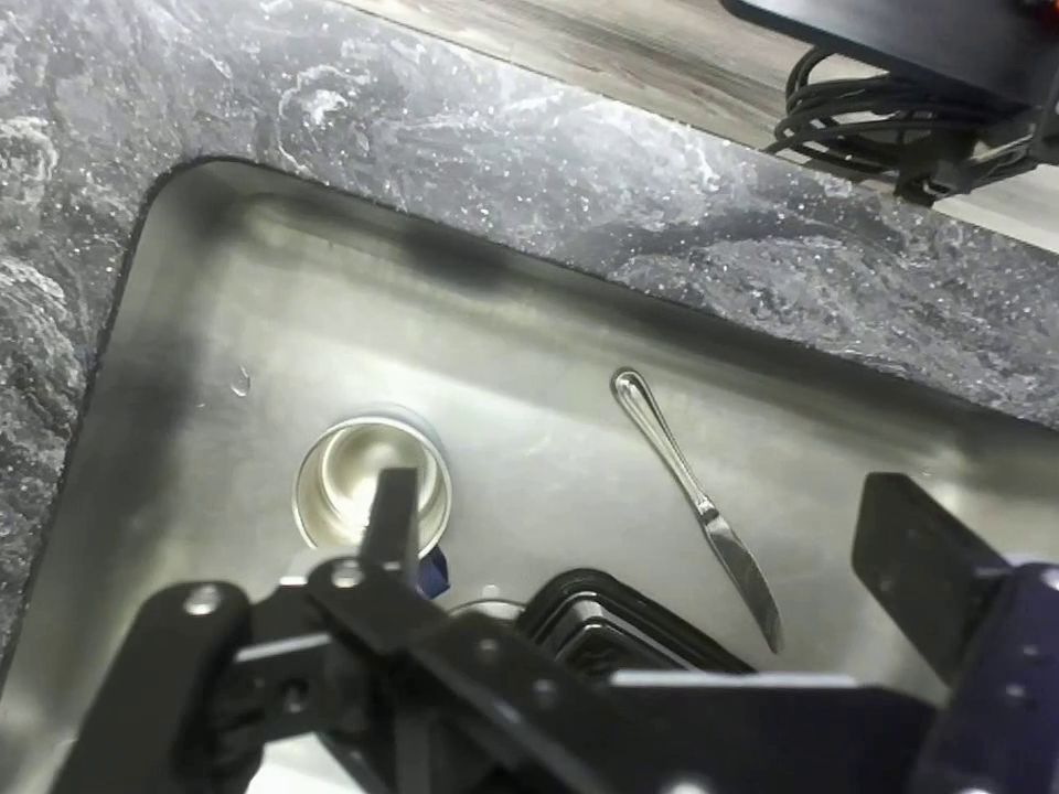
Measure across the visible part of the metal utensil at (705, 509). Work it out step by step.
Actual span ≈ 21.9 cm
Endpoints: (619, 371), (782, 633)
Span in pixels = √((782 - 619)² + (633 - 371)²) = 309 px
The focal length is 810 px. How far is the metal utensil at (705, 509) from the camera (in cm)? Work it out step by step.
Distance = focal length × actual span / span in pixels = 810 × 21.9 / 309 = 57.4 cm
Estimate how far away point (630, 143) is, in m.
0.39
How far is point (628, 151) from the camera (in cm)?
39.3
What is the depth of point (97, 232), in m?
0.38
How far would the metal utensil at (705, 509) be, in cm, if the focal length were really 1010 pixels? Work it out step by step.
Distance = focal length × actual span / span in pixels = 1010 × 21.9 / 309 = 71.6 cm
